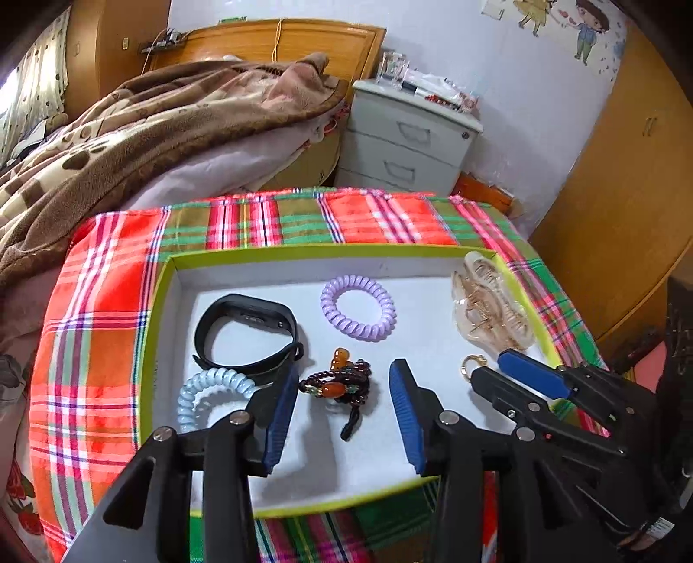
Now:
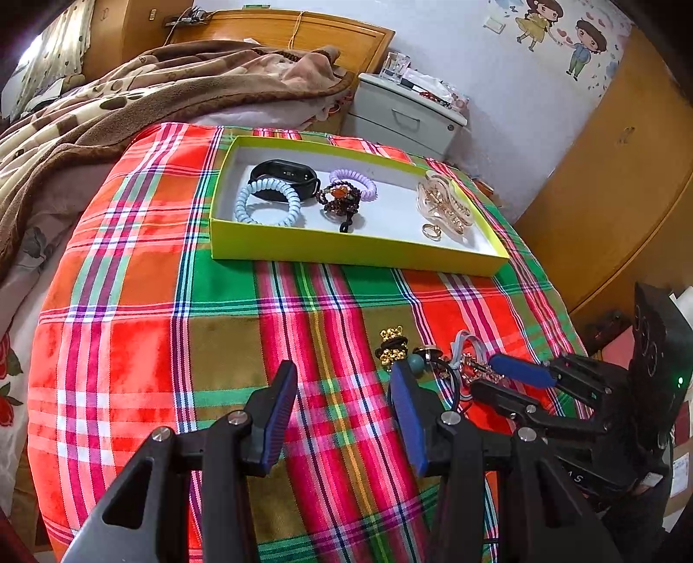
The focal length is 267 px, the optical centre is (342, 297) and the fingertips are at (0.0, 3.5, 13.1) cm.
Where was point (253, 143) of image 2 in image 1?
[198, 263]
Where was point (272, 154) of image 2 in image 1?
[230, 273]
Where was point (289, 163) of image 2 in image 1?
[253, 300]
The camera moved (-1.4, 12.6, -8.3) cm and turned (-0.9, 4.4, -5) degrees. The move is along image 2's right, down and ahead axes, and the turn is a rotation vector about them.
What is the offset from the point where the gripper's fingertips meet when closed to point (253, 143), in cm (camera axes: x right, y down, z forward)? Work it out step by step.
In image 1: (198, 263)
Lens distortion: too large to triangulate
Estimated depth ≈ 23.3 cm
Right of the camera ≈ -9.3 cm
Down from the camera ≈ -16.0 cm
Offset = (right, down, depth) − fingertips = (-9.3, -16.0, 23.3) − (0.0, 3.5, 13.1) = (-9.3, -19.5, 10.2) cm
If I closed now, would that point be between the fingertips? no
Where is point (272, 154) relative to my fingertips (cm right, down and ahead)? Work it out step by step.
In image 1: (230, 273)
Lens distortion: too large to triangulate
Estimated depth ≈ 24.7 cm
Right of the camera ≈ -7.5 cm
Down from the camera ≈ -15.2 cm
Offset = (right, down, depth) − fingertips = (-7.5, -15.2, 24.7) − (0.0, 3.5, 13.1) = (-7.5, -18.7, 11.6) cm
If I closed now, would that point be between the fingertips? no
